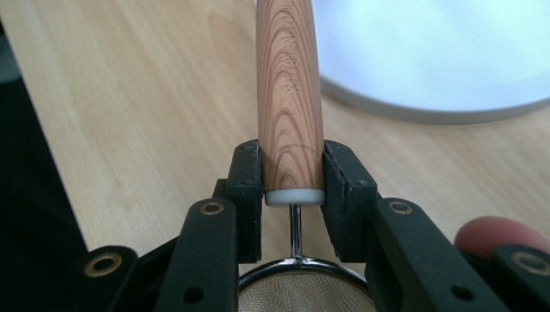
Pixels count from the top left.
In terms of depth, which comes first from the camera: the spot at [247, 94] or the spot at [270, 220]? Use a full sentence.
Of the two, the spot at [247, 94] and the spot at [270, 220], the one nearest the camera is the spot at [270, 220].
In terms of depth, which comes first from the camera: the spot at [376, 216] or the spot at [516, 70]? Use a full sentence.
Of the two, the spot at [376, 216] and the spot at [516, 70], the one nearest the camera is the spot at [376, 216].
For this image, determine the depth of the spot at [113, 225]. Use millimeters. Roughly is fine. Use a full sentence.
Relative to the camera, the spot at [113, 225] sits at a depth of 146 millimetres.
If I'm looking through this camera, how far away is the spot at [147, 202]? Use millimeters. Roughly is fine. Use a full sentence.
From where the picture was taken, the spot at [147, 202] is about 147 millimetres away.
